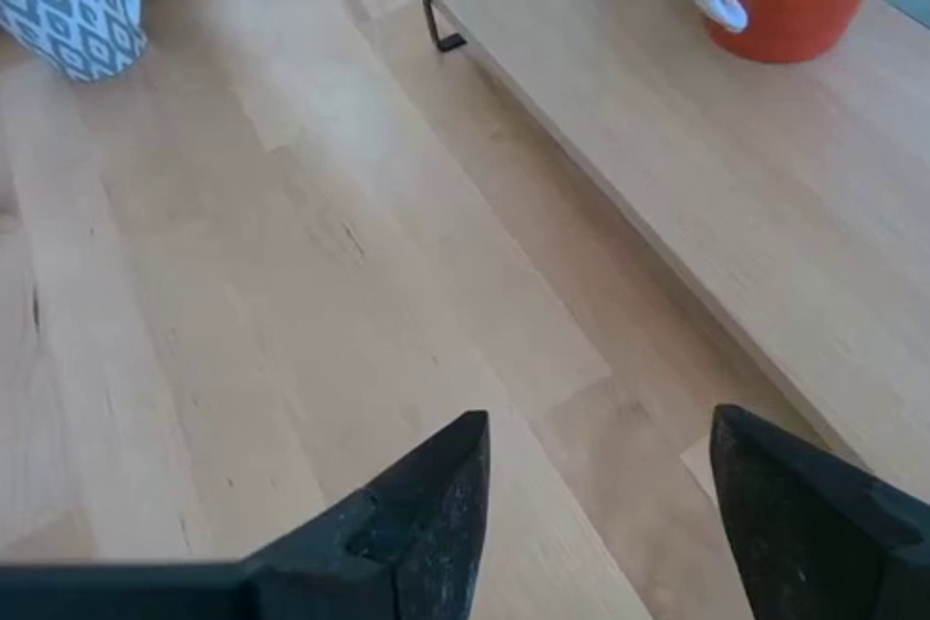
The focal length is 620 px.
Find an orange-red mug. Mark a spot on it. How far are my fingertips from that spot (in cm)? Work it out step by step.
Where the fingertips would meet: at (605, 445), depth ≈ 10.9 cm
Orange-red mug: at (795, 29), depth ≈ 30.0 cm
Ahead = object depth - fingertip depth = 30.0 - 10.9 = 19.1 cm
Right of the fingertips ≈ 11.2 cm
Down from the fingertips ≈ -17.2 cm
Total distance = √(ahead² + right² + down²) = √(19.1² + 11.2² + (-17.2)²) = 28.0 cm
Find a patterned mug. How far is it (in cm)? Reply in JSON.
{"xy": [85, 34], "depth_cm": 39.7}
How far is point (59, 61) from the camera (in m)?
0.405
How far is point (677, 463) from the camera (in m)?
0.262
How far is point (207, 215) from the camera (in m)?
0.351
